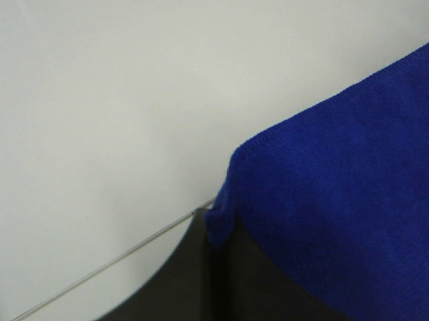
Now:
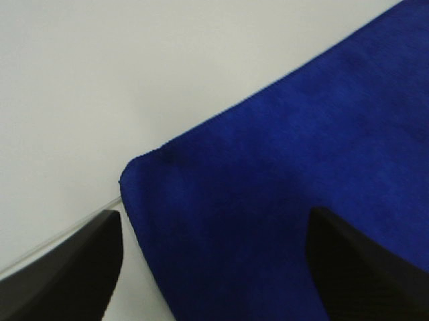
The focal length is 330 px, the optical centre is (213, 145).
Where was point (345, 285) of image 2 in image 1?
on the gripper
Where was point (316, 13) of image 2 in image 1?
[305, 84]
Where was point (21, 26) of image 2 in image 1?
[62, 84]
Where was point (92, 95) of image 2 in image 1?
[122, 146]
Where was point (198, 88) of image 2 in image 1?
[209, 143]
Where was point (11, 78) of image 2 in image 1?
[55, 129]
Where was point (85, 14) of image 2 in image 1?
[116, 76]
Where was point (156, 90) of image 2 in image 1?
[174, 144]
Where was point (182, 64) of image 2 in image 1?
[196, 122]
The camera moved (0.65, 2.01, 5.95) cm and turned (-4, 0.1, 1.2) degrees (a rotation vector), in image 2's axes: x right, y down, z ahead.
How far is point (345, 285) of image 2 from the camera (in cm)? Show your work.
Same point in image 1: it moves with the camera, so can't triangulate
Estimated depth ≈ 9.2 cm
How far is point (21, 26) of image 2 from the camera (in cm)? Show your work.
Same point in image 1: (62, 84)
Lens distortion: small
With the camera's turn undone = (62, 84) rotated by (4, -0.1, -1.2) degrees = (57, 63)
Shift in y = 63 - 26 = 37 px
Pixels from centre = 63 - 145 = -82 px
Depth = (focal length * move down - pixels from centre * move ahead) / shift = (330 * 2.01 - (-82) * 5.95) / 37 = (663.3 - (-487.9)) / 37 = 1151.2 / 37 = 31.1 cm
